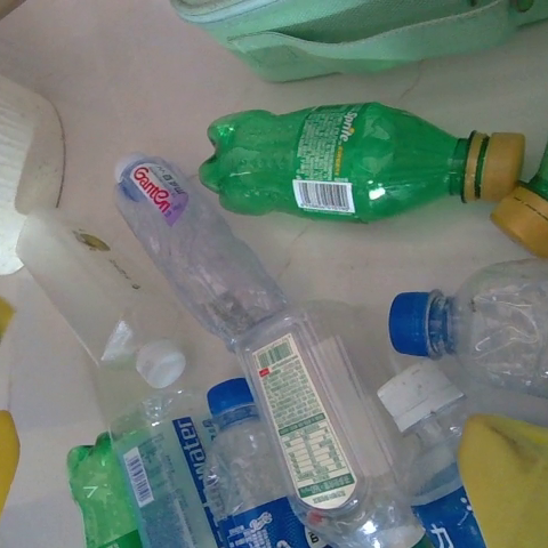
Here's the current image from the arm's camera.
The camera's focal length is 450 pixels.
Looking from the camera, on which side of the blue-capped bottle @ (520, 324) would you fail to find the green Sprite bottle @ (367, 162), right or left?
right
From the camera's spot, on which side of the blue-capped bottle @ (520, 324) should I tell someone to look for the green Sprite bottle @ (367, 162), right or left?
left
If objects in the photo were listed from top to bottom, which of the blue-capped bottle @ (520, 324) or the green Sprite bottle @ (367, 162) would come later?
the blue-capped bottle
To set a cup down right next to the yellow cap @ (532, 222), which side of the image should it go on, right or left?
right
